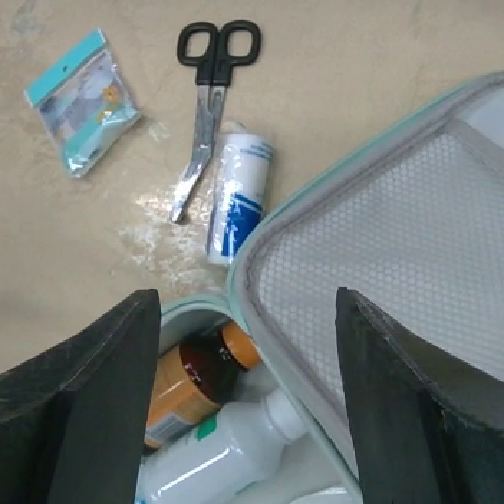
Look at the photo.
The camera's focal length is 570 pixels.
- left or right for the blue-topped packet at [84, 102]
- Left.
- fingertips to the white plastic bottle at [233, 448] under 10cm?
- No.
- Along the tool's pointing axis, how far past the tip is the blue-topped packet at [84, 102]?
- 24.8cm.
